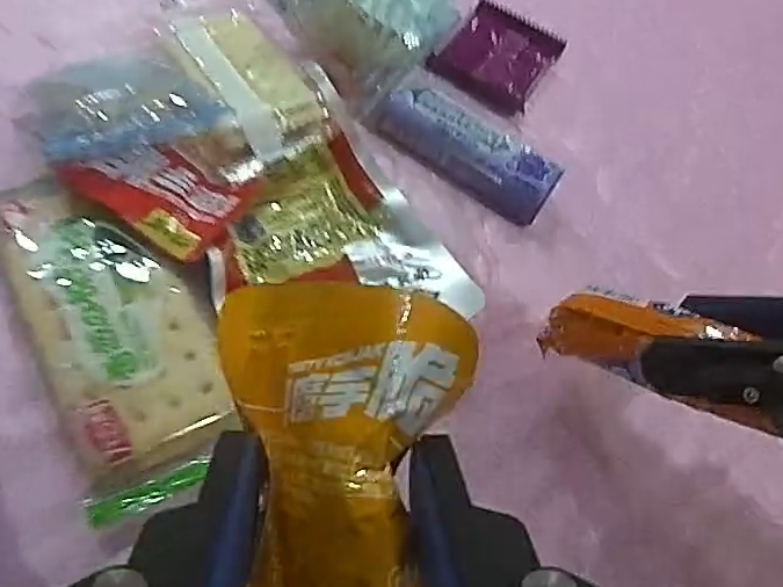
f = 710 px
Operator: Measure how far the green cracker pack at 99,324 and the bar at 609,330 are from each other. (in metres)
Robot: Around 0.151 metres, point to point.
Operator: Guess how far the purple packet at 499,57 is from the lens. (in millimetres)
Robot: The purple packet at 499,57 sits about 318 millimetres away.
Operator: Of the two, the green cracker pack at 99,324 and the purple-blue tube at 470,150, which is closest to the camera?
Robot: That's the green cracker pack.
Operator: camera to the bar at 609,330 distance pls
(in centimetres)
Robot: Estimated at 20.3 centimetres.
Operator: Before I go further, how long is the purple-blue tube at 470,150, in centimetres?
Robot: It's about 7.4 centimetres long.
